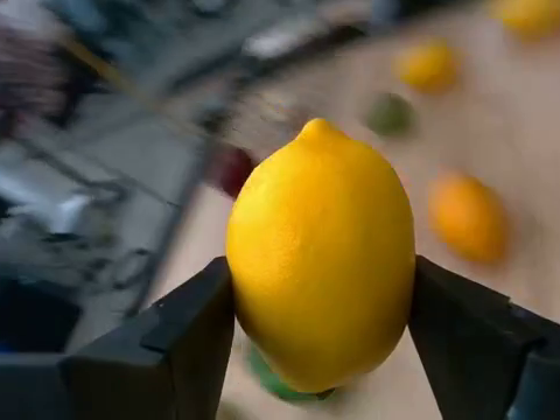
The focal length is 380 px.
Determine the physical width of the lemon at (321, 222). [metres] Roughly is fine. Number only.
0.05
